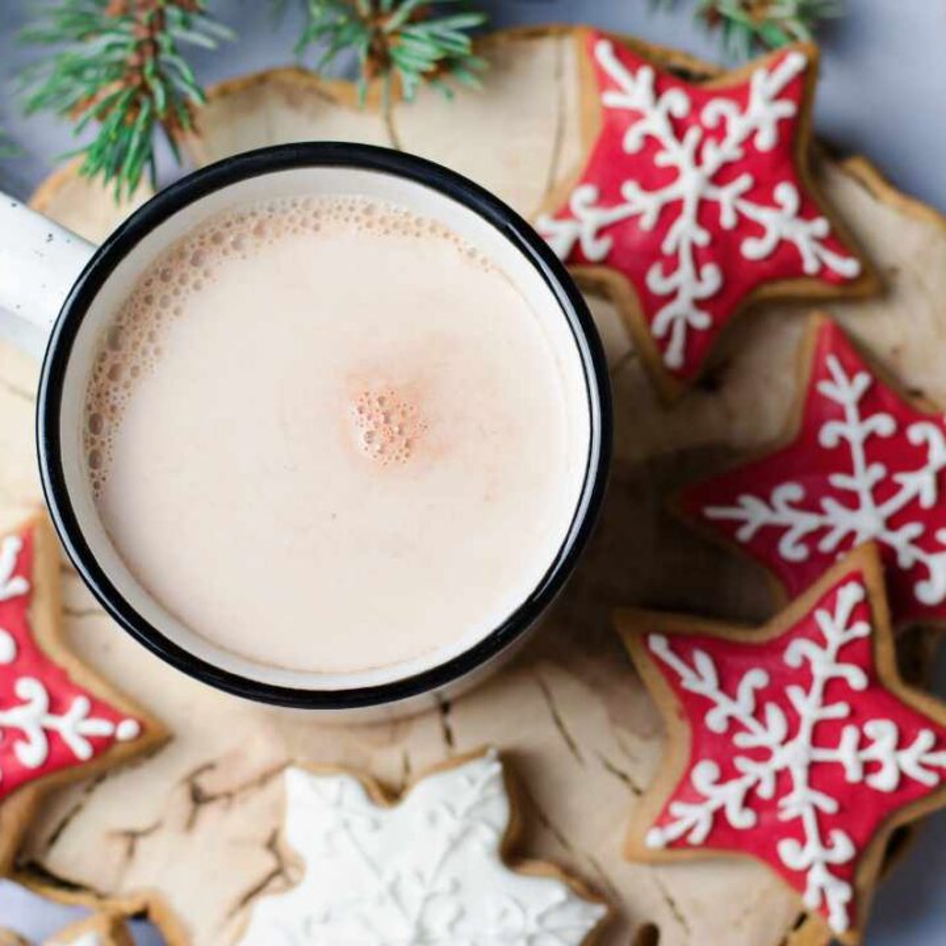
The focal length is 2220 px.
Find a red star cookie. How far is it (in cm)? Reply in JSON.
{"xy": [697, 200], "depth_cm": 38.5}
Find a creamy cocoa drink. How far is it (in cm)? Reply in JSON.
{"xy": [334, 436], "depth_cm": 34.4}
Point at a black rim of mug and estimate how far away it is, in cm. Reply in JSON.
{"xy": [297, 162], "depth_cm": 33.8}
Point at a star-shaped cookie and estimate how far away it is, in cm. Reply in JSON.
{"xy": [414, 866], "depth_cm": 37.4}
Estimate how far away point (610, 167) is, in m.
0.386
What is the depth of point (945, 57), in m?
0.412
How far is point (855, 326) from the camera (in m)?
0.393
